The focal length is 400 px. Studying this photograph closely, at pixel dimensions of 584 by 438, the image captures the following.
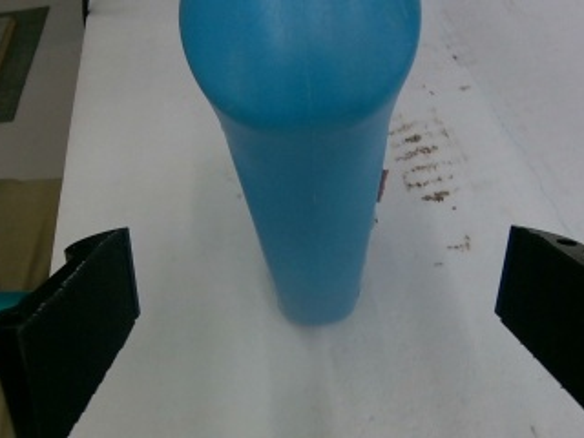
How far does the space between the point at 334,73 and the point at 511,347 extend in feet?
0.597

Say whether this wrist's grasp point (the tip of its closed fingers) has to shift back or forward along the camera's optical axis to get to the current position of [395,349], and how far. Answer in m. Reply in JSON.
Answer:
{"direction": "forward", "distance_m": 0.087}

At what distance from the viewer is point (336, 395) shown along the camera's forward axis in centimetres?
19.0

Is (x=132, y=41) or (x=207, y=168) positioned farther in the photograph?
(x=132, y=41)

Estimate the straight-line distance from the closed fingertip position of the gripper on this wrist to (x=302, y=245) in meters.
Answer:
0.006

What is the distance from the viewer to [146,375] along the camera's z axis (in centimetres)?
19.9

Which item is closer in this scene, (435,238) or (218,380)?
(218,380)

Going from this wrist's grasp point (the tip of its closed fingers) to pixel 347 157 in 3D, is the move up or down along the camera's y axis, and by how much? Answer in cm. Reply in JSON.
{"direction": "up", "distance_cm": 2.2}

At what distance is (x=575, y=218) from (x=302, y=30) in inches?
8.85

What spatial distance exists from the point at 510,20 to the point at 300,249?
0.994ft

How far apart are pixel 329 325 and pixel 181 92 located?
0.207m

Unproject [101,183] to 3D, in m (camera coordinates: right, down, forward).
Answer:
(-0.130, -0.024, 0.263)

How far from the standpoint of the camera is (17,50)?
1.437m

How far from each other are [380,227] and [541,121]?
0.133 m

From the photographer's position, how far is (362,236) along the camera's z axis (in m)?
0.128

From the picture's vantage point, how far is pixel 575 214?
0.230 m

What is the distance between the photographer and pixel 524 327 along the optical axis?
92mm

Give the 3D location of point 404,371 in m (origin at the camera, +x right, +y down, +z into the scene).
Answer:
(0.054, 0.074, 0.194)

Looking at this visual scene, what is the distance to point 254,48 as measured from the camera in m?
0.073

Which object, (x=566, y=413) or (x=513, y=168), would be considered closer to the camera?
(x=566, y=413)

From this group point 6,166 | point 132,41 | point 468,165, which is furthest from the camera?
point 6,166

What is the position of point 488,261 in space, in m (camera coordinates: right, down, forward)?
(0.106, 0.023, 0.219)

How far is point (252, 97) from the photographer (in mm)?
75

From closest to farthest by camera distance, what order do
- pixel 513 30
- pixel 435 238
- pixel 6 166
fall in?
pixel 435 238, pixel 513 30, pixel 6 166

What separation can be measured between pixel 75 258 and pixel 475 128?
0.842 feet

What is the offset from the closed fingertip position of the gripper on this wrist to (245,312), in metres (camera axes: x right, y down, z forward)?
(-0.029, 0.042, 0.100)

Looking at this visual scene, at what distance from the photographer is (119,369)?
201mm
